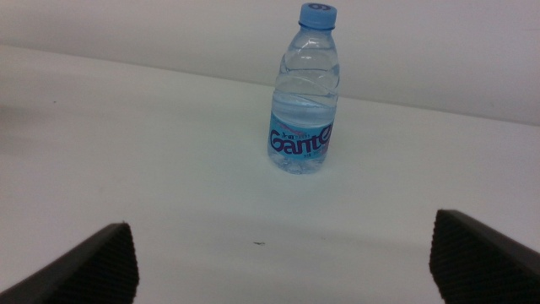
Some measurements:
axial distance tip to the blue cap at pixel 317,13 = 22.2 centimeters
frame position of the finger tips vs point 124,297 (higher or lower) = higher
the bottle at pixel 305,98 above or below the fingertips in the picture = above
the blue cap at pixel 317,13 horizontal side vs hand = right
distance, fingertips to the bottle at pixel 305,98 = 24.0 centimeters
